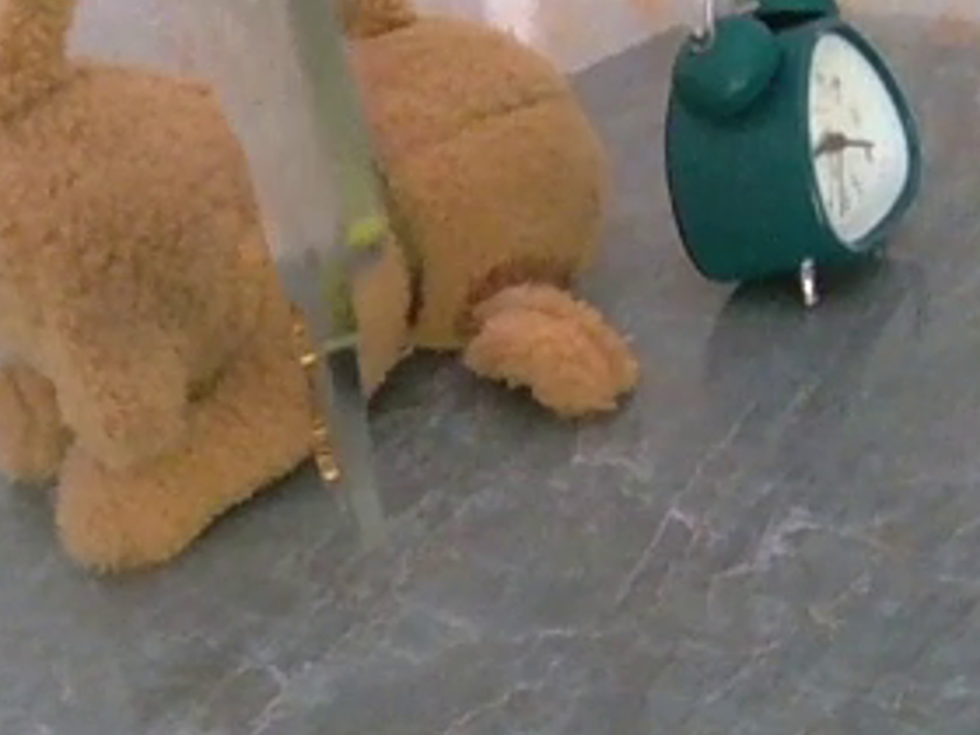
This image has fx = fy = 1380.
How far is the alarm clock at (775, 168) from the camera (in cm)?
45.8
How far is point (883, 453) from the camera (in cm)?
38.0
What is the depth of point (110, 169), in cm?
37.5
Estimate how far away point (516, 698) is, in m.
0.326
